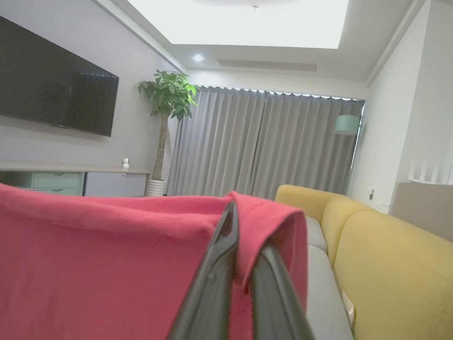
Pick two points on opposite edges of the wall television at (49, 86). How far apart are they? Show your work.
Actual size ≈ 72.9 cm
Endpoints: (42, 123), (58, 45)
Apparent size = √((58 − 42)² + (123 − 45)²) = 80 px
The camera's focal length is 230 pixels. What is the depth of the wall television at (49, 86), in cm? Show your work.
Depth = focal length × actual size / apparent size = 230 × 72.9 / 80 = 209.6 cm
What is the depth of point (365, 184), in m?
2.460
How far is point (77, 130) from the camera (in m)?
2.481
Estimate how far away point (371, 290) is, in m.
0.763
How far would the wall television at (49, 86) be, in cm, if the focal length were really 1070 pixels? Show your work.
Depth = focal length × actual size / apparent size = 1070 × 72.9 / 80 = 975.0 cm
